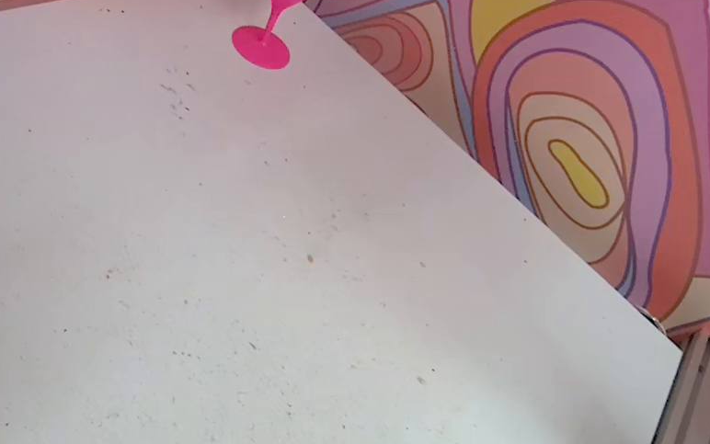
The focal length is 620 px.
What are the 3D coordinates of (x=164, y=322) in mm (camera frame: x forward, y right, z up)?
(457, -148, -71)

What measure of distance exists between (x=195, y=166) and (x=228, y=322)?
6.15 inches

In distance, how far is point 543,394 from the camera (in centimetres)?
60.3

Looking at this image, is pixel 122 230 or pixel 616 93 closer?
pixel 122 230

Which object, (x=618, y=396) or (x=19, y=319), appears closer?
(x=19, y=319)

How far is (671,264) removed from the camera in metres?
0.780

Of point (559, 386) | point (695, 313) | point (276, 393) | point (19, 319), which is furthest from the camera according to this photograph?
point (695, 313)

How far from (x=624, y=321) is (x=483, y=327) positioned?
20.1 cm

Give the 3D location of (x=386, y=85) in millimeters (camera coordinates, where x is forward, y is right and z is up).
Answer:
(813, 35, 168)

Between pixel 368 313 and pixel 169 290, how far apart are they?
0.180 m

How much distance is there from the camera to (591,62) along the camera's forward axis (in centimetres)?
74.3

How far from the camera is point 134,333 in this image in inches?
17.33

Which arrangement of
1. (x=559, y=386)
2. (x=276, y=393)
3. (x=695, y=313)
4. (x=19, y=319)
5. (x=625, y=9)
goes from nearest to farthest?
(x=19, y=319), (x=276, y=393), (x=559, y=386), (x=625, y=9), (x=695, y=313)

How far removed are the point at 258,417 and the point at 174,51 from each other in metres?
0.393

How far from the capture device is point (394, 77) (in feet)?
2.939

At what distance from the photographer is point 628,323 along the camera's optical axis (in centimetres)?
73.4

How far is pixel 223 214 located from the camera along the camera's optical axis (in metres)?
0.548

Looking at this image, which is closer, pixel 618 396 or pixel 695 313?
pixel 618 396

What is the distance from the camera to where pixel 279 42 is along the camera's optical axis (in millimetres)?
753

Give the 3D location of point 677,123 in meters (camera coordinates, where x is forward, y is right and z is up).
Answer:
(0.719, 0.336, 0.101)

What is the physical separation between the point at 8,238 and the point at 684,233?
70.3 centimetres

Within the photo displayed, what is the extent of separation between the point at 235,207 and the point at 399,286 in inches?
6.68

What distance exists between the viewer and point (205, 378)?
44.8 centimetres
